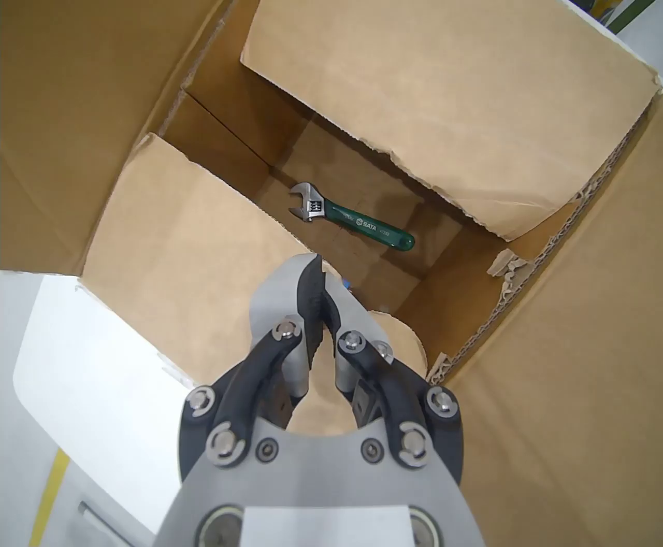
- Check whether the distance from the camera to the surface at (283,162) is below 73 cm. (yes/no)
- yes
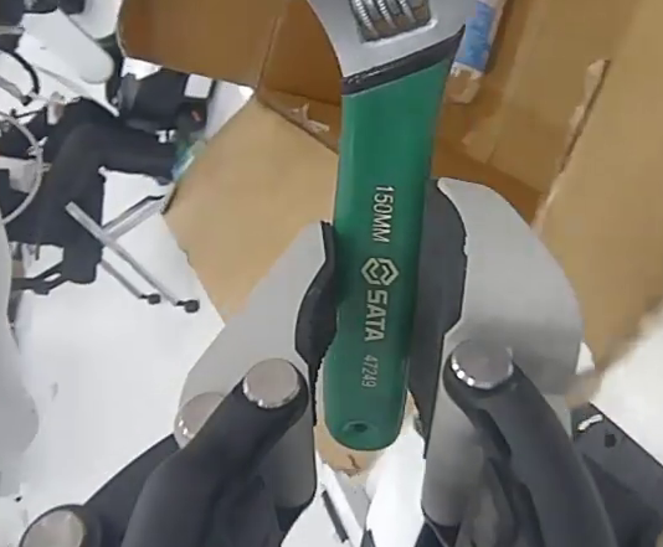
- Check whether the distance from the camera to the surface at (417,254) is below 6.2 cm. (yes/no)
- no
